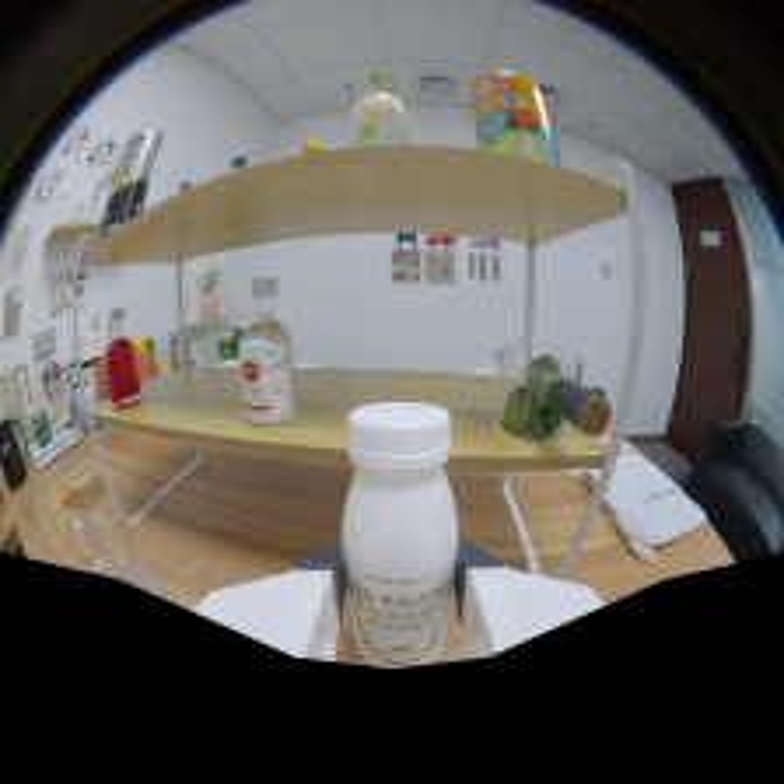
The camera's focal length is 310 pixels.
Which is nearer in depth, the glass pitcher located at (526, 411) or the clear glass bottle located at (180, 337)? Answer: the glass pitcher
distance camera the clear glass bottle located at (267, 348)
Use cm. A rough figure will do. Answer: approximately 18 centimetres
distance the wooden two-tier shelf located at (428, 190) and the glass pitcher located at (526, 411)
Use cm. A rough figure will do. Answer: approximately 16 centimetres
